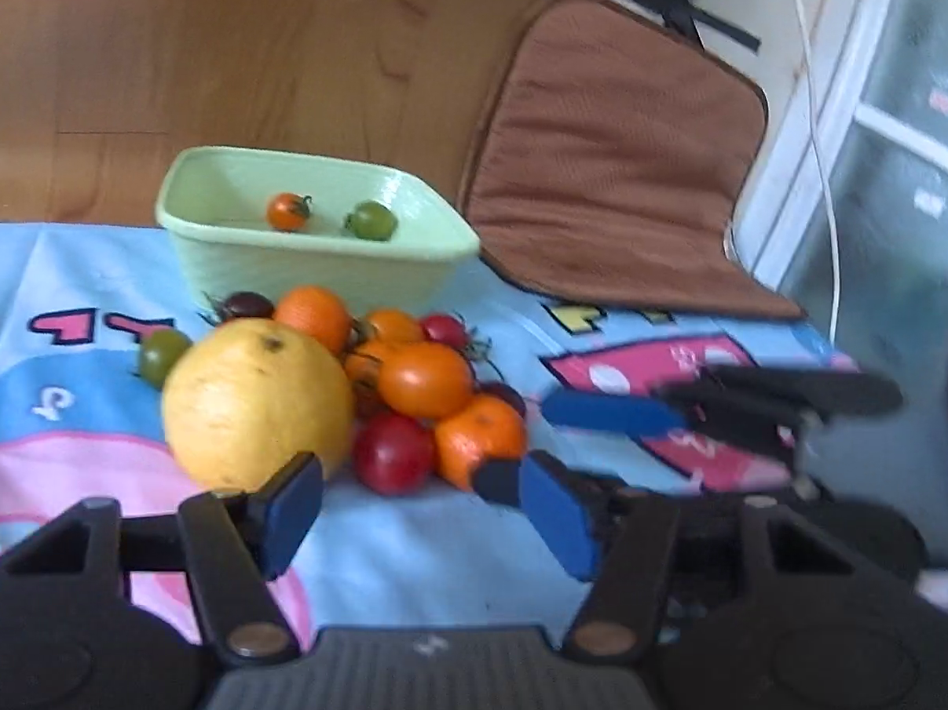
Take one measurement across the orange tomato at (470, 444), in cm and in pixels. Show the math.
True size ≈ 3.7 cm
Edges: (437, 467), (518, 413)
Apparent size = √((518 - 437)² + (467 - 413)²) = 97 px
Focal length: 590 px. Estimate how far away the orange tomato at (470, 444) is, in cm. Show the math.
Distance = focal length · true size / apparent size = 590 · 3.7 / 97 = 22.5 cm
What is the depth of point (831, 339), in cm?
51.7
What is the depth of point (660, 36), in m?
0.462
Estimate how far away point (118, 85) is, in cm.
34.0
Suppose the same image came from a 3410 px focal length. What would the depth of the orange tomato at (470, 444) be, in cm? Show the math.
Distance = focal length · true size / apparent size = 3410 · 3.7 / 97 = 130.1 cm
